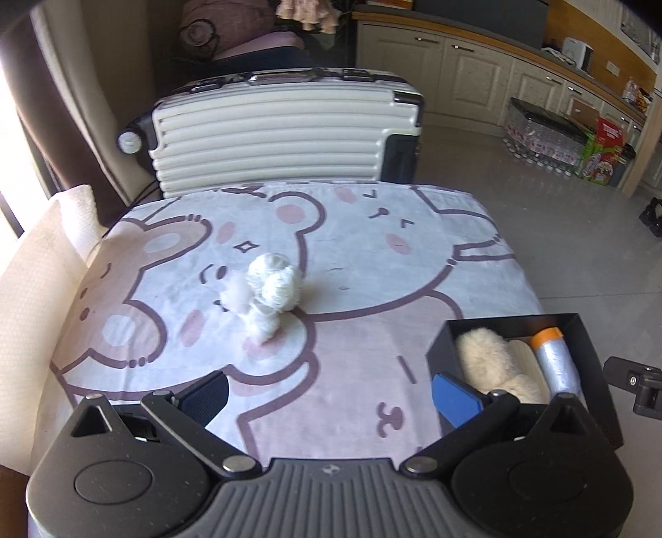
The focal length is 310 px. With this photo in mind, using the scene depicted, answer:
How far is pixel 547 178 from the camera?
3.361 feet

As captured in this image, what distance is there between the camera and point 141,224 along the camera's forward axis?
476mm

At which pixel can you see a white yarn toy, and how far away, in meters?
[269,296], 0.323 meters

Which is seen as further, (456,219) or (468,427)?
(456,219)

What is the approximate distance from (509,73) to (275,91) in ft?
4.200

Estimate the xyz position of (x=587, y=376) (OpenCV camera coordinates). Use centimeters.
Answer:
(30.7, 8.9, 26.4)

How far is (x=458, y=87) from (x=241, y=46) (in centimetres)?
101.5

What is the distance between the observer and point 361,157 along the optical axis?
500 mm

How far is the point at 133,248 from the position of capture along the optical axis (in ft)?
1.457

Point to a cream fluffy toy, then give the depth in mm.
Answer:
(488,364), 247 mm

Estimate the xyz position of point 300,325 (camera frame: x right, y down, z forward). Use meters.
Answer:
(-0.033, 0.027, 0.354)

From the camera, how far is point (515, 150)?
109.5cm

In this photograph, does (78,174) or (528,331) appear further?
(78,174)

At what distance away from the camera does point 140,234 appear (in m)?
0.462

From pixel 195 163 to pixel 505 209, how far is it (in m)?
0.871

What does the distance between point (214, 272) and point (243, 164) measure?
0.715 ft

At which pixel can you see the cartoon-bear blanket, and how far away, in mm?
(372, 257), 424 mm

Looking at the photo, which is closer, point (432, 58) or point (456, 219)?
point (456, 219)

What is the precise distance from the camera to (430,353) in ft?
1.053

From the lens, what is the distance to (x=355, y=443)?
275 millimetres

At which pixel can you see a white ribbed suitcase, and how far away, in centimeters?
(272,137), 45.5 centimeters

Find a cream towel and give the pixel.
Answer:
[37, 289]

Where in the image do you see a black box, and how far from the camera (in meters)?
(587, 343), 0.270 meters
